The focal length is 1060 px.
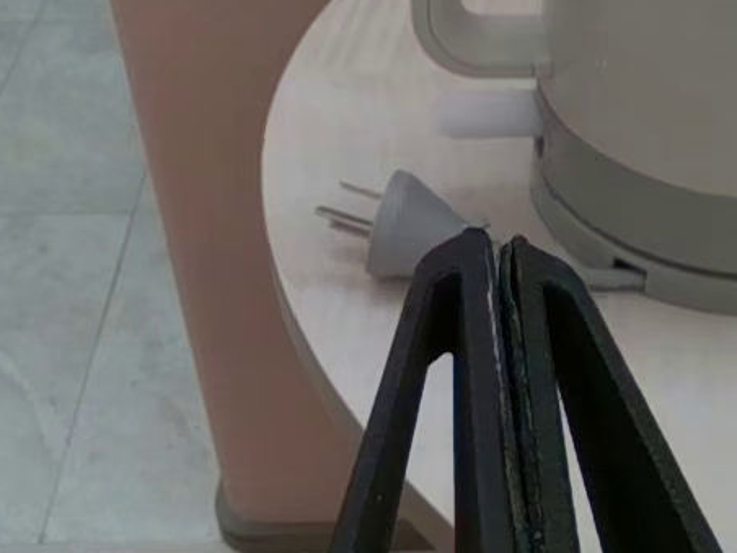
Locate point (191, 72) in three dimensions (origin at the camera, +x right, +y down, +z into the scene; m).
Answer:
(-0.131, -0.152, 0.810)

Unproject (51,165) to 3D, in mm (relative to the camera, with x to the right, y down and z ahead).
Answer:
(-515, -180, 1770)

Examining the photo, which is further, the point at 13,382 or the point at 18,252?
the point at 18,252

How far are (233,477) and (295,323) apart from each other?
2.618ft

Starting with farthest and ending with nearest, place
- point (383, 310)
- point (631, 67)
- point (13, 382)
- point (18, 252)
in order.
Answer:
point (18, 252) > point (13, 382) > point (383, 310) > point (631, 67)

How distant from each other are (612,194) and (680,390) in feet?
0.223

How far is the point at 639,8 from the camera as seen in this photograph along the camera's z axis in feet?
1.009

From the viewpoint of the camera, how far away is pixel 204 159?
860mm

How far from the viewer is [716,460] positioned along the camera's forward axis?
1.018ft

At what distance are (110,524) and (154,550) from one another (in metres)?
0.068

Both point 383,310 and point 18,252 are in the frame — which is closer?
point 383,310

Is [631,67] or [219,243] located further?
[219,243]

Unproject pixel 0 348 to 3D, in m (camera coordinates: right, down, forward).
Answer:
(-0.495, 0.098, 1.454)

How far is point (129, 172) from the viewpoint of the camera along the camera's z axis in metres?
1.749

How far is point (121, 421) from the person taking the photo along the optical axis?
1.349 metres

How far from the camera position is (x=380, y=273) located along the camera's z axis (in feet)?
1.215

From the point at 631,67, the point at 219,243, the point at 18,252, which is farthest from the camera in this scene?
the point at 18,252

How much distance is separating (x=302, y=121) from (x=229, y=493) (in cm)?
77.8

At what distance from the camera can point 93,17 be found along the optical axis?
7.047ft

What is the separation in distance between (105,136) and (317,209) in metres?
1.536

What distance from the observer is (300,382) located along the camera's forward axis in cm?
102.5

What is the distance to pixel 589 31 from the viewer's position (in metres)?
0.327

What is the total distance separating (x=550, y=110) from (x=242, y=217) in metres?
0.552
